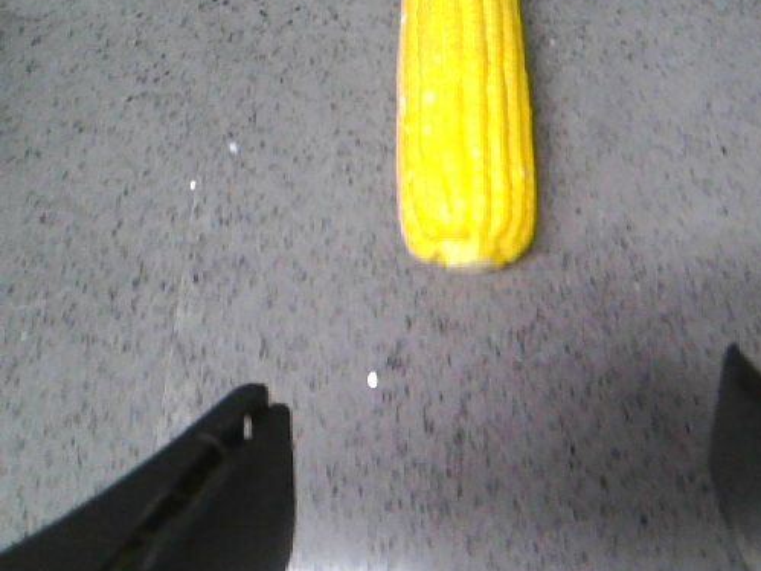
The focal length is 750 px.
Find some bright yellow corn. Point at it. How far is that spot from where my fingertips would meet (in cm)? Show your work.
Where the fingertips would meet: at (502, 432), depth ≈ 11.7 cm
Bright yellow corn: at (465, 161), depth ≈ 26.1 cm
Forward = object depth - fingertip depth = 26.1 - 11.7 = 14.4 cm
Right of the fingertips ≈ -0.9 cm
Down from the fingertips ≈ -5.5 cm
Total distance = √(forward² + right² + down²) = √(14.4² + (-0.9)² + (-5.5)²) = 15.4 cm
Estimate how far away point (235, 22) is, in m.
0.326
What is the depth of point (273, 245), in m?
0.295
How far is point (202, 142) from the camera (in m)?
0.308
